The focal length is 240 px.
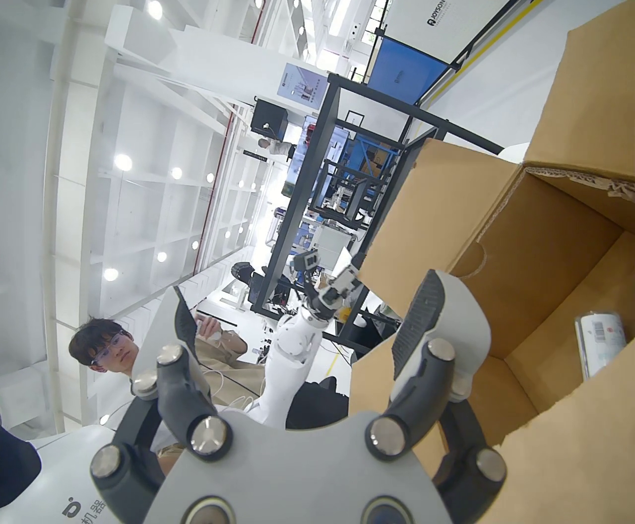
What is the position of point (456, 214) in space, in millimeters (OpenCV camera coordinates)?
(167, -53, 272)

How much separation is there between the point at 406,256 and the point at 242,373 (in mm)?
831

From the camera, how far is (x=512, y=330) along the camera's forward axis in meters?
0.315

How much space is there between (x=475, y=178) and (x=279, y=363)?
52.5 cm

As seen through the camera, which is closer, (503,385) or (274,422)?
(503,385)

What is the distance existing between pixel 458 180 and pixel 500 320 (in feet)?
0.635

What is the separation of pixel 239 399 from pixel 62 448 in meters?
0.539

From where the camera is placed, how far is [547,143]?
0.657 ft

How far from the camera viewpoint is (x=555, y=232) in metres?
0.250

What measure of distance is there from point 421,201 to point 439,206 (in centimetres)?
2.5

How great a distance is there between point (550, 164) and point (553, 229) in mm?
92

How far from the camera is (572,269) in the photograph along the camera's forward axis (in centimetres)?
26.7

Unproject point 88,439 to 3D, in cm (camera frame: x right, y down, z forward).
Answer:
(-37.9, 30.2, 37.5)

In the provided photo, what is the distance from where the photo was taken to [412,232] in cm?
31.9

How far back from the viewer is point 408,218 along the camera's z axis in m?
0.321

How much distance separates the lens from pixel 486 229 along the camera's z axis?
0.256m

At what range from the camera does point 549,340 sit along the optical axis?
0.958 ft

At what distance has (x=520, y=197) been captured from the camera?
0.777ft

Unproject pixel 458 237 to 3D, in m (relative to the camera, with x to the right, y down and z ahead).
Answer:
(0.170, -0.026, 0.272)
